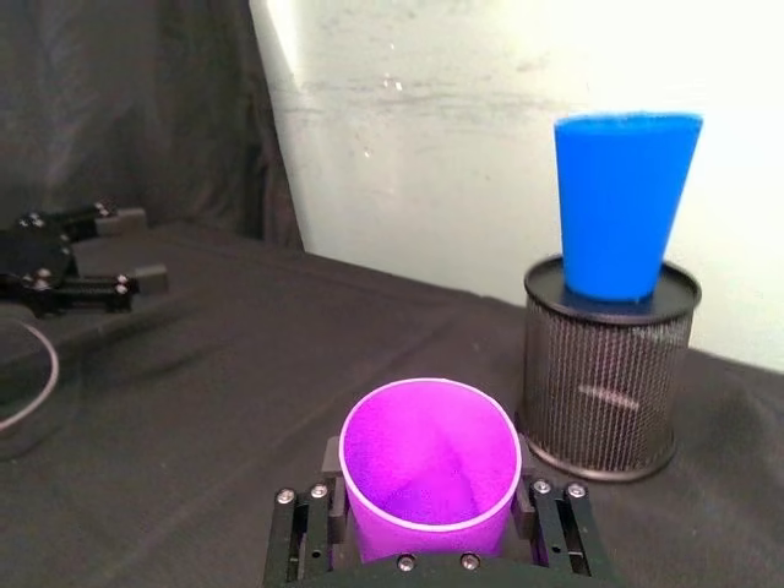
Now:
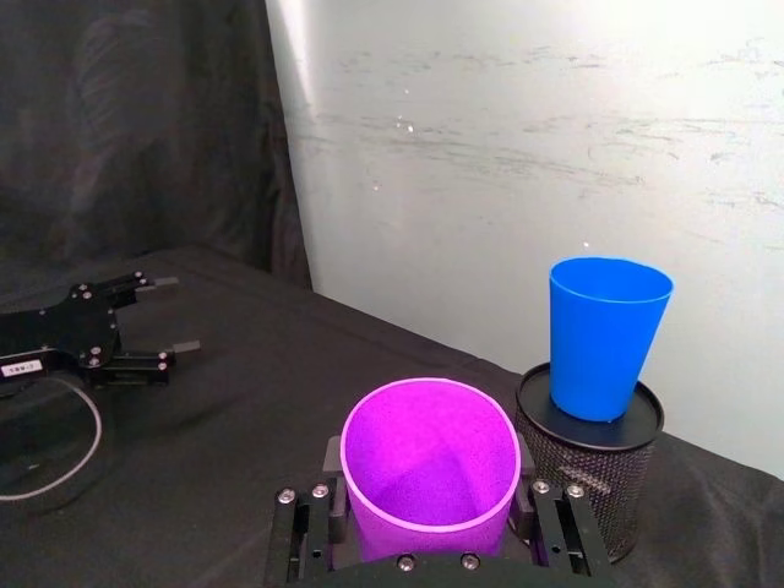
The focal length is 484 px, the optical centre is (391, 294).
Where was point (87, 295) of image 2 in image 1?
[39, 223]
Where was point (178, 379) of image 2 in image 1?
[153, 331]
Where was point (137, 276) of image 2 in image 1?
[98, 207]
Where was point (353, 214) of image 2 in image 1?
[345, 186]
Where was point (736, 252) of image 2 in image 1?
[755, 176]
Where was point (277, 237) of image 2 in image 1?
[267, 213]
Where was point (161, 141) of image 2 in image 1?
[138, 110]
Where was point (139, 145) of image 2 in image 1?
[115, 113]
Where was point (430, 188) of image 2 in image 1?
[423, 146]
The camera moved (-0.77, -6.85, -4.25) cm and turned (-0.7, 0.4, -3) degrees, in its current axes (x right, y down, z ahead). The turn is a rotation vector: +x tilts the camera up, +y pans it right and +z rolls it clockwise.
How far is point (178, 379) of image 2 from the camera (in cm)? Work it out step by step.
In image 1: (153, 331)
Lens distortion: small
With the camera's turn undone = (153, 331) rotated by (0.7, -0.4, 3) degrees = (147, 313)
Shift in y = 313 − 379 = -66 px
Pixels from centre = 313 − 294 = 19 px
Depth = (focal length × move down − pixels from centre × move ahead) / shift = (484 × (-6.85) − 19 × (-4.25)) / (-66) = (-3315.4 − (-80.75)) / (-66) = -3234.65 / (-66) = 49.0 cm
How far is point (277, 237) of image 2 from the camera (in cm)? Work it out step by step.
In image 1: (267, 213)
Lens distortion: small
With the camera's turn undone = (267, 213) rotated by (0.7, -0.4, 3) degrees = (268, 200)
Shift in y = 200 − 237 = -37 px
Pixels from centre = 200 − 294 = -94 px
Depth = (focal length × move down − pixels from centre × move ahead) / shift = (484 × (-6.85) − (-94) × (-4.25)) / (-37) = (-3315.4 − 399.5) / (-37) = -3714.9 / (-37) = 100.4 cm
